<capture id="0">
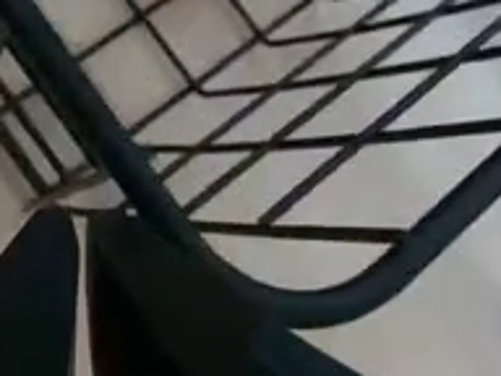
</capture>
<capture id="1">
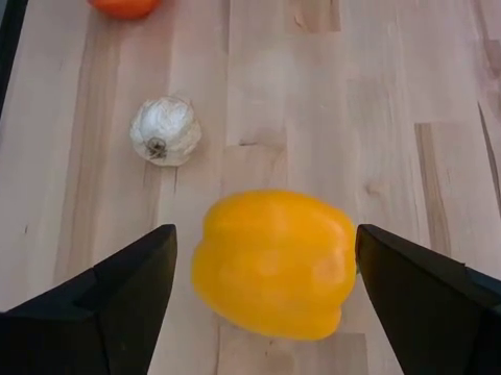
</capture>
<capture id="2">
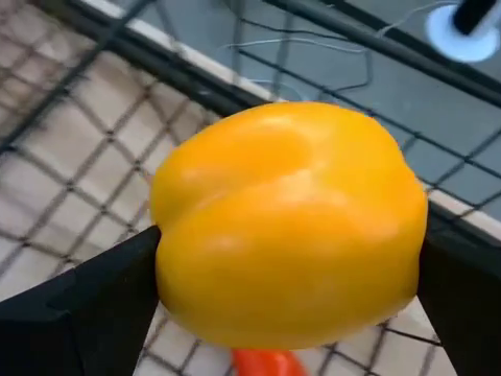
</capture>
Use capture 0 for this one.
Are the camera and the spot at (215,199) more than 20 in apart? no
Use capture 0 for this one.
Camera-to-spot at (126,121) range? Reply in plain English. About 9.6 in from the camera.
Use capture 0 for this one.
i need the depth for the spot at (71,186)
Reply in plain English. About 9.0 in from the camera.
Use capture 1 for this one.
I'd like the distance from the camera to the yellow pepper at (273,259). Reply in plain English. I'd say 6.0 in.
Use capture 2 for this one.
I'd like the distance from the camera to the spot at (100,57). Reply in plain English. The depth is 11.3 in.
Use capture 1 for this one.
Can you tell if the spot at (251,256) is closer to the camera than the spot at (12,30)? yes
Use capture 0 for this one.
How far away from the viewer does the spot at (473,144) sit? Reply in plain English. Maybe 11.8 in.
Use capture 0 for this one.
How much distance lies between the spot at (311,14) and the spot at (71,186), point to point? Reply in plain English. The distance is about 3.9 in.
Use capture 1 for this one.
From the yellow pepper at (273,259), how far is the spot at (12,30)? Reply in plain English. My estimate is 12.3 in.
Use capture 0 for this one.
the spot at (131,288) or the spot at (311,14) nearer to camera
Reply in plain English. It's the spot at (131,288).
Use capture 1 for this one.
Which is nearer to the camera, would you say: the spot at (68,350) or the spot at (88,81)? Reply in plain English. The spot at (68,350) is closer.
